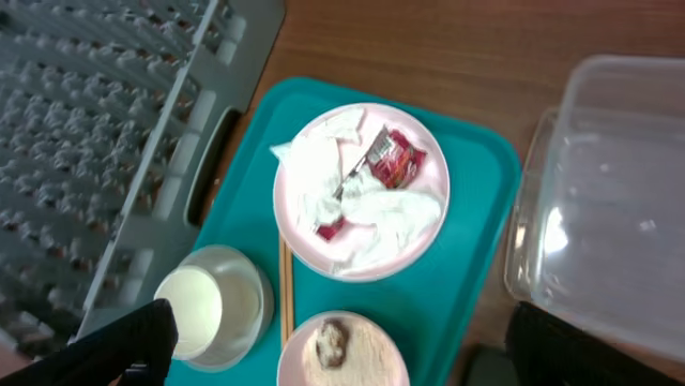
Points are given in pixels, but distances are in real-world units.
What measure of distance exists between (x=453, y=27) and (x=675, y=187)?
259 millimetres

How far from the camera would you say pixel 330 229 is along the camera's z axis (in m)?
0.337

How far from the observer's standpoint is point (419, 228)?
333 mm

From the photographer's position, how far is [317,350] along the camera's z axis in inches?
12.97

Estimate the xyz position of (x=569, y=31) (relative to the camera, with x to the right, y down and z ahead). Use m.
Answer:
(0.236, -0.163, 0.351)

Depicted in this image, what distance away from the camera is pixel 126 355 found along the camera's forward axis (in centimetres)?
7.5

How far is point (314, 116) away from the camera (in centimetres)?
41.5

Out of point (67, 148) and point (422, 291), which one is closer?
point (422, 291)

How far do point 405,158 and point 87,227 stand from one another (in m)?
0.431

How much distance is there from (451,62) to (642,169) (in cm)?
20.5

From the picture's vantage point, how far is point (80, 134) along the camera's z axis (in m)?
0.504

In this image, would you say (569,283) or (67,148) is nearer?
(569,283)

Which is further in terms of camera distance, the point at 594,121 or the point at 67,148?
the point at 67,148

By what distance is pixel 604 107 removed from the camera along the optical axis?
29.7cm

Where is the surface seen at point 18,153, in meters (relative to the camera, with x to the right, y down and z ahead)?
(-0.494, -0.058, 0.529)

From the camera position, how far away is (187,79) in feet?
1.189

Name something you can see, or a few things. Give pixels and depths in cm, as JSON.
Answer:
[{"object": "smaller dish", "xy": [353, 359], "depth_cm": 32.1}]

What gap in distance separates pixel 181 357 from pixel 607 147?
42.4 cm
